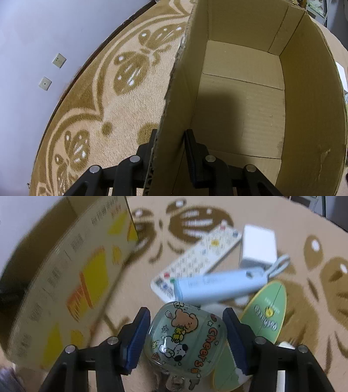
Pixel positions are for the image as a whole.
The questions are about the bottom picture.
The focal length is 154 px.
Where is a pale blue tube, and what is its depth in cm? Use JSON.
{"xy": [219, 284], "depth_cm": 15.2}
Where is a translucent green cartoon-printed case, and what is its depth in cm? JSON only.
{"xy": [187, 337], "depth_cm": 9.5}
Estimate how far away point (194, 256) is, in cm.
19.7
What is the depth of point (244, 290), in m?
0.160
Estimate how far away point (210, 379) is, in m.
0.116
